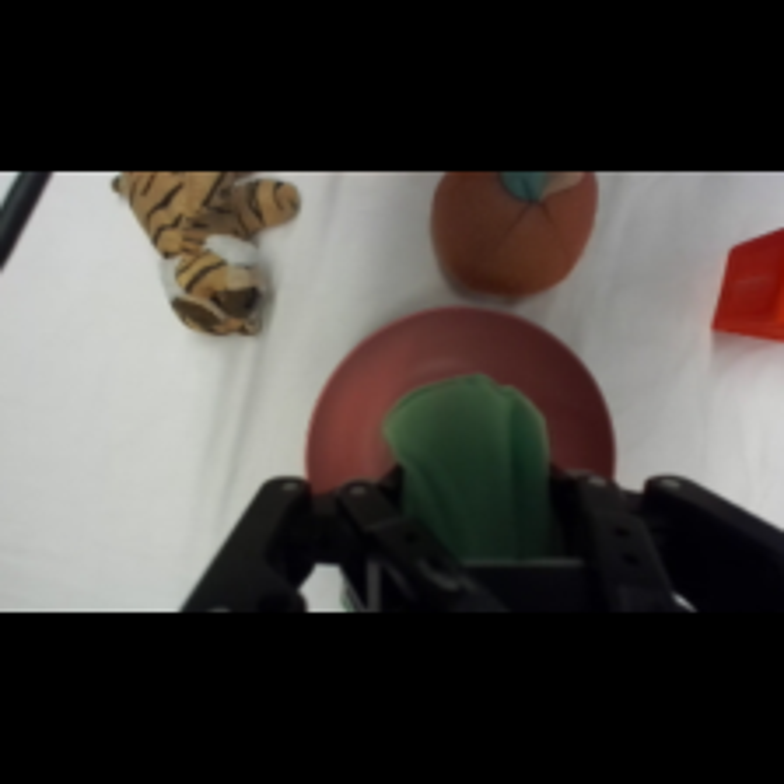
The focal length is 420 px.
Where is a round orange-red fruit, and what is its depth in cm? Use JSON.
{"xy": [512, 229], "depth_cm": 22.6}
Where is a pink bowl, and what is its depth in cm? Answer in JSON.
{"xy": [358, 393], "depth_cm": 27.1}
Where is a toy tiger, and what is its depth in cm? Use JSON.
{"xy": [208, 239], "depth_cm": 25.0}
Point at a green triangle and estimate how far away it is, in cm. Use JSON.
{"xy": [470, 463], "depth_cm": 13.2}
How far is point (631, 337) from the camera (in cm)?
29.4
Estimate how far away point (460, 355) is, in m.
0.272
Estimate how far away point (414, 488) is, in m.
0.129
